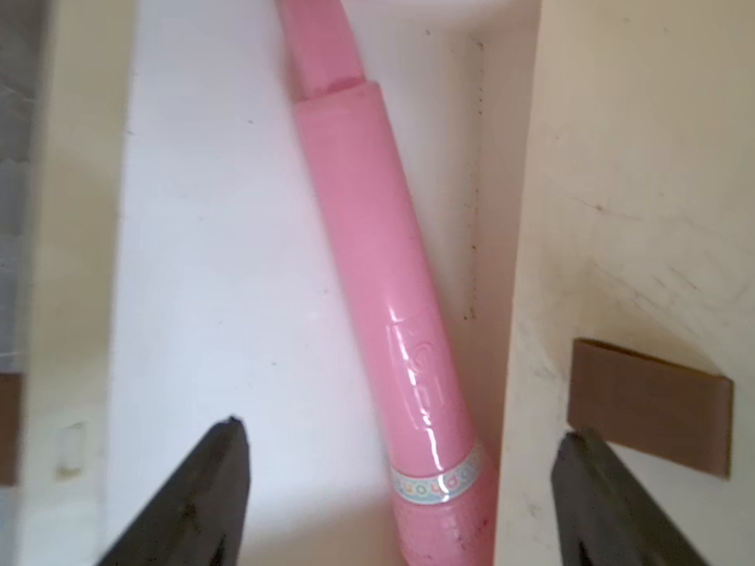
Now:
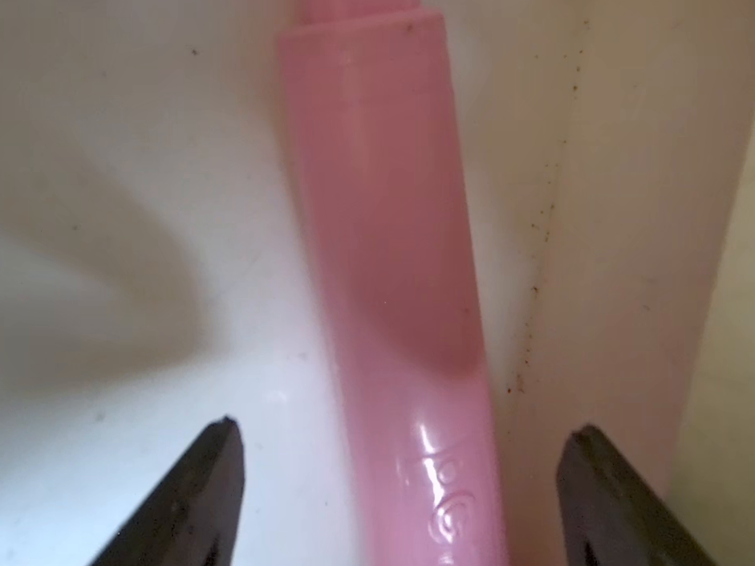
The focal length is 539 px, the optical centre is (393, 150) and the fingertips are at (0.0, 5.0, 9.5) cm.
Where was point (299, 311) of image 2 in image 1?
[322, 264]
